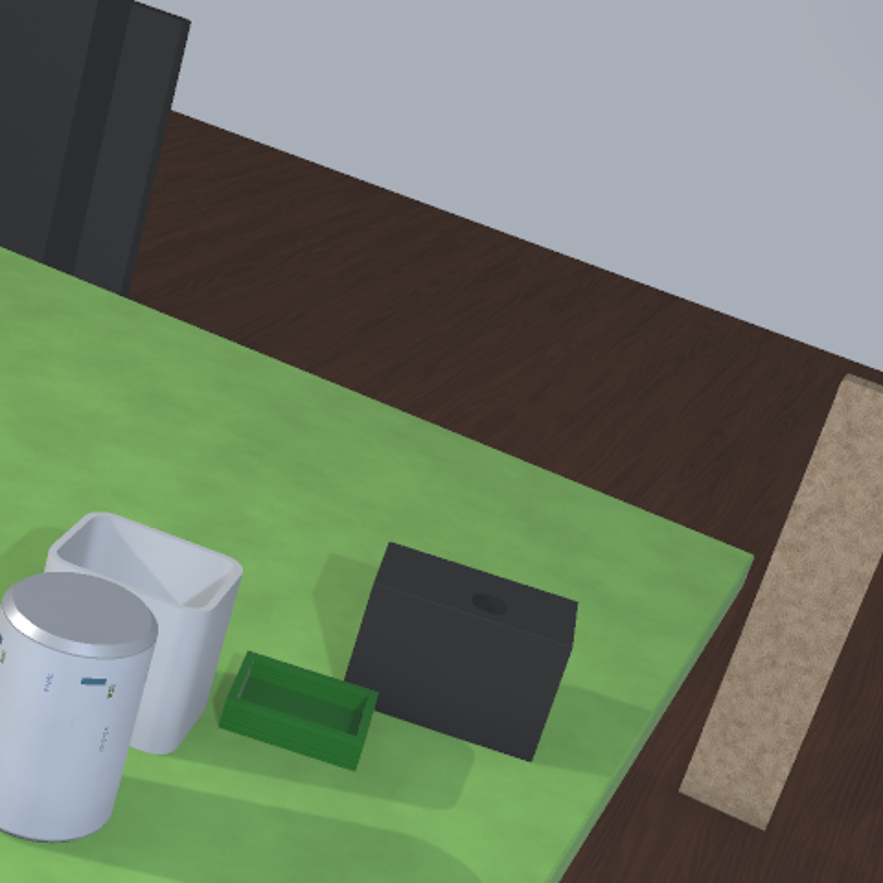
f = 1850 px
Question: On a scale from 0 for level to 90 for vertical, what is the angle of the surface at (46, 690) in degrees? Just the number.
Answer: 90

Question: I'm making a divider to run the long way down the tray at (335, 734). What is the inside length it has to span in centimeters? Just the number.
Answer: 6.8

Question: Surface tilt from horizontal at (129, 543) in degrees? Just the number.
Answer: 90

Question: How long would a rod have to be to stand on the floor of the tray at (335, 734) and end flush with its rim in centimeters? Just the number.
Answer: 1.3

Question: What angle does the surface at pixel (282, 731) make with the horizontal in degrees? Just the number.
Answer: 90

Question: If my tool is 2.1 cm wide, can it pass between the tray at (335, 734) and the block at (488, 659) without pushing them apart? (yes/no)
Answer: no

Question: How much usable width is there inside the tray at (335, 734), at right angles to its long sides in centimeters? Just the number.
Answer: 4.9

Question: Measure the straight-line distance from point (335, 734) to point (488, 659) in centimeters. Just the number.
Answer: 10.4

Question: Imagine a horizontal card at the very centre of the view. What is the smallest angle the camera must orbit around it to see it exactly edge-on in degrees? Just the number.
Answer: 21

